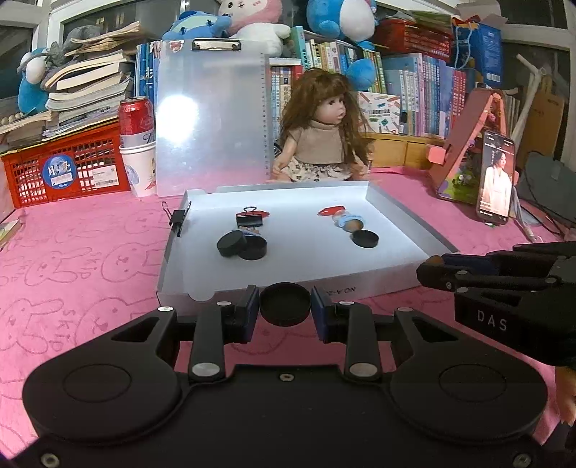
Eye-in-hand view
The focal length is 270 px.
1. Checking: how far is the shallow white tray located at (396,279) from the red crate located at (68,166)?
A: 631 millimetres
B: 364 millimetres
A
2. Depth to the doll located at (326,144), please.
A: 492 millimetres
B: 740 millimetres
A
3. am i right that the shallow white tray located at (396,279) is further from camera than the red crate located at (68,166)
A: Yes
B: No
B
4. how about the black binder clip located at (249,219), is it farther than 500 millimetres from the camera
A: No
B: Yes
A
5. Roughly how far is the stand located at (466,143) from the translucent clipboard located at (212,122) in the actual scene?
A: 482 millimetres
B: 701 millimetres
A
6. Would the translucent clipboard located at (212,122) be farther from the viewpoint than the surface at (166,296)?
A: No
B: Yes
B
